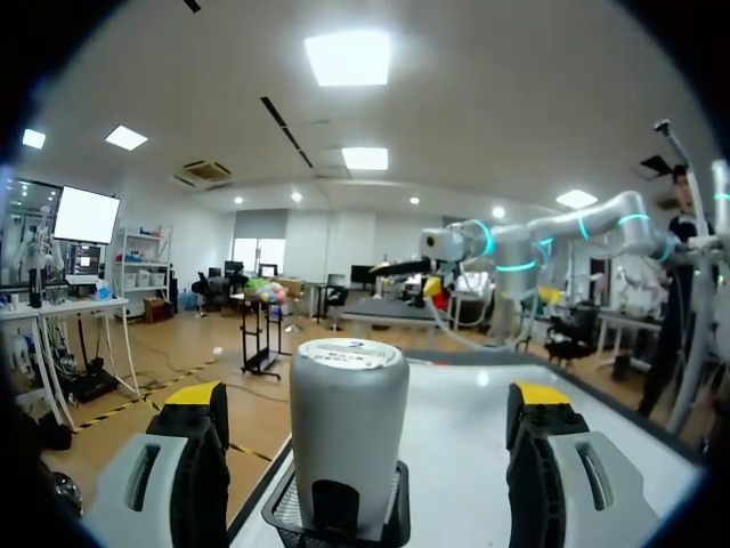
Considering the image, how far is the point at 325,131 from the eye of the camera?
2.38m

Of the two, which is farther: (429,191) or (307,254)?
(307,254)

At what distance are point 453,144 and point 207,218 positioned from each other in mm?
4975

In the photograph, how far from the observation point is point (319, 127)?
7.470 ft

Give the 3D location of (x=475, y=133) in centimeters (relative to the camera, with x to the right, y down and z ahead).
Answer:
(114.9, -164.9, 211.4)

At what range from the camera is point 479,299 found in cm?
434.5

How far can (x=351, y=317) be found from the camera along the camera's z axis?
1.58 meters

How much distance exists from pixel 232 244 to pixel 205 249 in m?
0.71

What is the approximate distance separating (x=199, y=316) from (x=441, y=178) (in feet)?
16.15

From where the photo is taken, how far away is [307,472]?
0.239ft

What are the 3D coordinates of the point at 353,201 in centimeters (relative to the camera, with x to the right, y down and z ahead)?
(-35.0, -160.0, 458.2)

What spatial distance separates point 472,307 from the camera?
176.20 inches

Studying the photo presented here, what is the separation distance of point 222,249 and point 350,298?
327.5 cm

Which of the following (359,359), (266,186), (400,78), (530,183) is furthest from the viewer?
(266,186)

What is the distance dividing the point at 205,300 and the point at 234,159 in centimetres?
299.7

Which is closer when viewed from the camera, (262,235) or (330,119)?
(330,119)

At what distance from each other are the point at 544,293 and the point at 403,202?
11.028 ft

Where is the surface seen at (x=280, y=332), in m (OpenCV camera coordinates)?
(-1.063, 0.588, 2.657)

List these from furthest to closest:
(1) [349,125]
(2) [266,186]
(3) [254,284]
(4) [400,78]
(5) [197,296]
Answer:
(5) [197,296] → (2) [266,186] → (1) [349,125] → (3) [254,284] → (4) [400,78]

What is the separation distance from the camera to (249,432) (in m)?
1.16

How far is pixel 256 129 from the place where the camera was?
85.34 inches

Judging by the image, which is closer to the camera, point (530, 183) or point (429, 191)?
point (530, 183)

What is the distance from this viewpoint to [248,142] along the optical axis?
241.0 cm
